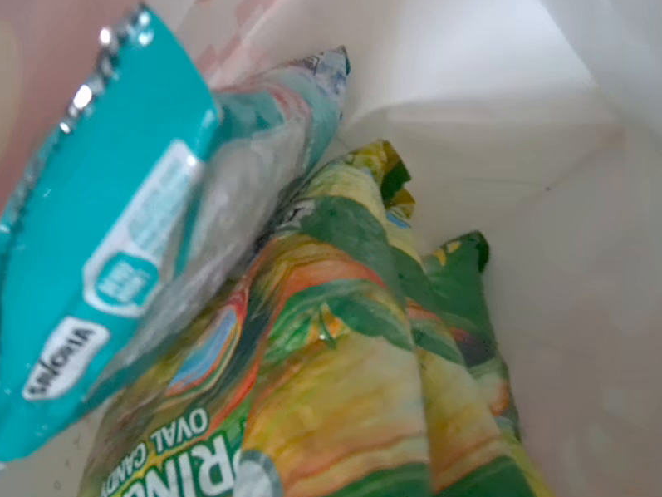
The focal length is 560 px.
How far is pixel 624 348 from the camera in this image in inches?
7.39

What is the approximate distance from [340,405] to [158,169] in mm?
46

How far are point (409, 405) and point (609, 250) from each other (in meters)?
0.126

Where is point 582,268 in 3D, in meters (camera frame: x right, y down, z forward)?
(0.080, 0.007, 0.200)

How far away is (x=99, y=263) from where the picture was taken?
85 mm

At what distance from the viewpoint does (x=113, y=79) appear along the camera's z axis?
74 mm

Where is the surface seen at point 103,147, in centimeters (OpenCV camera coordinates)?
(-3.3, -1.4, 7.7)

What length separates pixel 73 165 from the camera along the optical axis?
0.256 feet

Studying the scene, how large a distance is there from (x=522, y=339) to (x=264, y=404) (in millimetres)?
131

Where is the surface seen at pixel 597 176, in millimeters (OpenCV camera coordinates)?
(85, -22, 203)

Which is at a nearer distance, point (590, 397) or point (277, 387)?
point (277, 387)

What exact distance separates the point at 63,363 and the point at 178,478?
29mm

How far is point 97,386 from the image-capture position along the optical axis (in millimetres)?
102

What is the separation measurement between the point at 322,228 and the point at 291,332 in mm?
31

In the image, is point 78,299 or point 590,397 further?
point 590,397

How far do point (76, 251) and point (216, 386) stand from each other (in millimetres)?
40

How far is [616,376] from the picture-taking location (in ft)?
0.614

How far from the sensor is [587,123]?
0.679ft

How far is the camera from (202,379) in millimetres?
112

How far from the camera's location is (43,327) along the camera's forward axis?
0.287 ft
